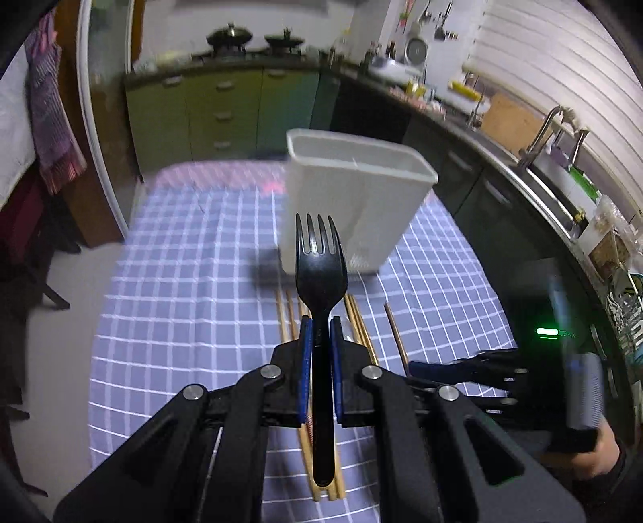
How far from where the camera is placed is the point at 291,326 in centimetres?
26.6

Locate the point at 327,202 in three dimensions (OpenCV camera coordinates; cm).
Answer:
(0.7, -5.5, 21.9)

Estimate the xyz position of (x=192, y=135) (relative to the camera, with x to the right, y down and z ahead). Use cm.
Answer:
(-84.2, -84.5, 132.3)

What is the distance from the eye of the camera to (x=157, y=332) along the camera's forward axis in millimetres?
225

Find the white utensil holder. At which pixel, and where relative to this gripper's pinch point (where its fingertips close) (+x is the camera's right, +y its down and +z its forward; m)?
[354,201], offset (0.032, -0.091, 0.091)

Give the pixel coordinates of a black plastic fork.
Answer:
(320, 262)

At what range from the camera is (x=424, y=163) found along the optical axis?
9.31 inches

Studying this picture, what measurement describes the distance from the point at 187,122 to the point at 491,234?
1.73 meters

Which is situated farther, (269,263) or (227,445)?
(269,263)

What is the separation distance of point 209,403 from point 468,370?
0.638 ft

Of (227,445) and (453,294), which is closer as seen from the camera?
(227,445)

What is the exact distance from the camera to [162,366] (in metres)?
0.20

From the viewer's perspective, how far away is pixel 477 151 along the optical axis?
662 mm

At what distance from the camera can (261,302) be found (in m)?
0.28

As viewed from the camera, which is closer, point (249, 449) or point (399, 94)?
point (249, 449)

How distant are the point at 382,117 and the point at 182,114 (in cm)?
119.2

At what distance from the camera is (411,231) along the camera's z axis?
1.353ft

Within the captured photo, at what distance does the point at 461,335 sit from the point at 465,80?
64.39 inches

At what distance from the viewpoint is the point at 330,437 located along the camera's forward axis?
0.08 meters
